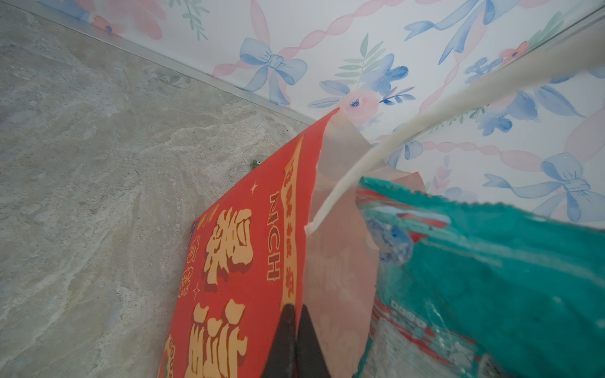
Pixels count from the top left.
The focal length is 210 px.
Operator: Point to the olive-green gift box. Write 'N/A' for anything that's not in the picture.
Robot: N/A
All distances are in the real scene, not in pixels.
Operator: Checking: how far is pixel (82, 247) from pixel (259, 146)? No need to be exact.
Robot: Just about 12 in.
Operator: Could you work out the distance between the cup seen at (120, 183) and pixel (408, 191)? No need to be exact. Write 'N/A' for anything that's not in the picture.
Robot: N/A
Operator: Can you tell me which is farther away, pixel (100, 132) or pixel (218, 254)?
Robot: Pixel (100, 132) sits farther back.
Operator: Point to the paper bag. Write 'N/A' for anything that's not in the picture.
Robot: (235, 261)
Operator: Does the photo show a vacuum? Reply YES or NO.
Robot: NO.
